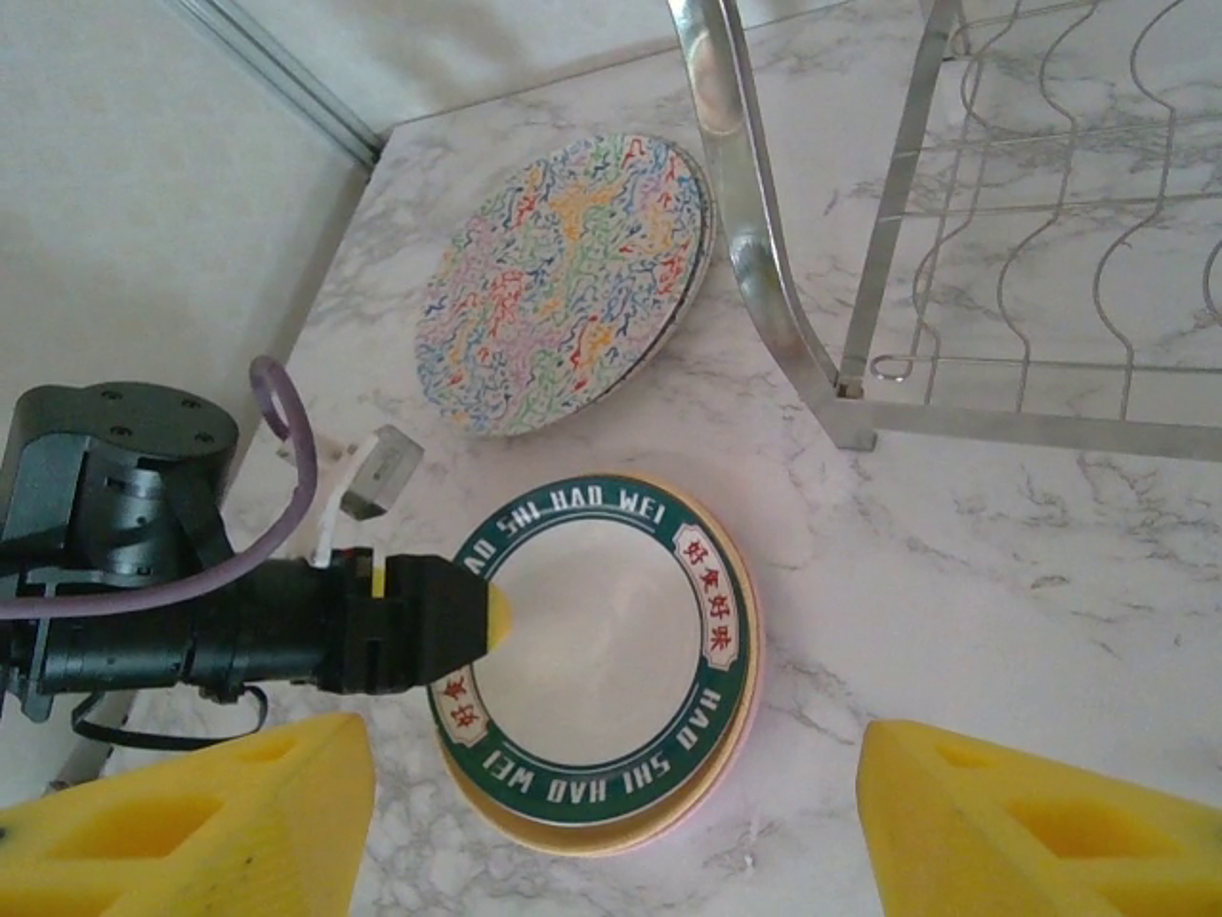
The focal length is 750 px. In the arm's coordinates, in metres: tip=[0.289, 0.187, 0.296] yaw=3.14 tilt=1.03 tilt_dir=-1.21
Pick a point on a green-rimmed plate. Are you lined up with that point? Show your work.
Green-rimmed plate: pixel (613, 688)
Where the gripper would land, going straight down: (973, 838)
Offset right in the image: about -0.169 m
Offset up in the image: about 0.078 m
Image right, in the arm's axes = (cos(yaw), sin(yaw)) = (cos(3.14), sin(3.14)) = (-1.000, 0.002)
Image up, in the arm's axes = (-sin(yaw), cos(yaw)) = (-0.002, -1.000)
Move = offset right * image right + offset up * image up = -0.169 * (-1.000, 0.002) + 0.078 * (-0.002, -1.000) = (0.169, -0.078) m
Goal = tip + move = (0.289, 0.187) + (0.169, -0.078) = (0.458, 0.109) m
Distance to move = sqrt(0.169^2 + (-0.078)^2) = 0.186 m
Lined up (within 0.02 m)? 0.186 >= 0.02, so no
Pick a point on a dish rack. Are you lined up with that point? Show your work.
Dish rack: pixel (1037, 306)
Where the gripper would land, going straight down: (973, 838)
Offset right in the image: about 0.081 m
Offset up in the image: about 0.236 m
Image right, in the arm's axes = (cos(yaw), sin(yaw)) = (cos(3.14), sin(3.14)) = (-1.000, 0.002)
Image up, in the arm's axes = (-sin(yaw), cos(yaw)) = (-0.002, -1.000)
Move = offset right * image right + offset up * image up = 0.081 * (-1.000, 0.002) + 0.236 * (-0.002, -1.000) = (-0.081, -0.236) m
Goal = tip + move = (0.289, 0.187) + (-0.081, -0.236) = (0.208, -0.049) m
Distance to move = sqrt((-0.081)^2 + (-0.236)^2) = 0.250 m
Lined up (within 0.02 m)? 0.250 >= 0.02, so no
